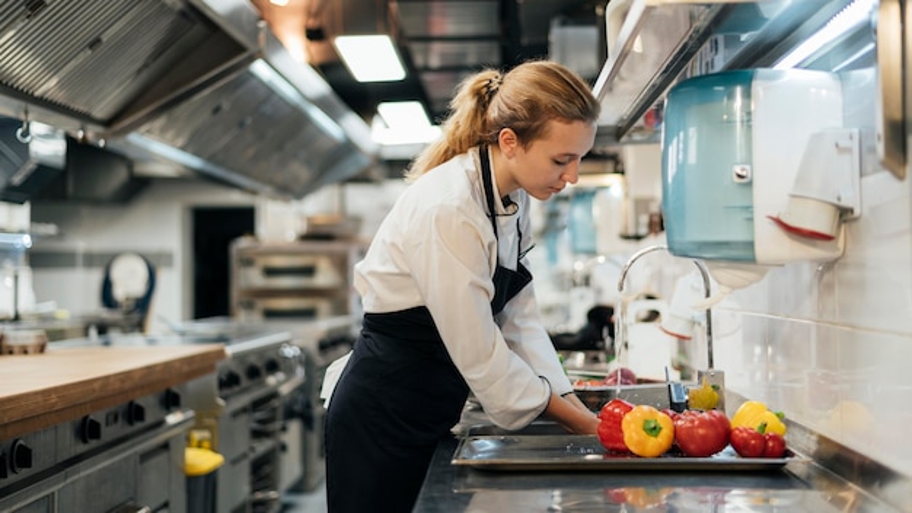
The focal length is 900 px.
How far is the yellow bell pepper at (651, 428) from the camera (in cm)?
165.8
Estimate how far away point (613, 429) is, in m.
1.709
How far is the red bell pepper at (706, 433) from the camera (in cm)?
165.9
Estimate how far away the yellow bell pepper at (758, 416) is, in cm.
171.6
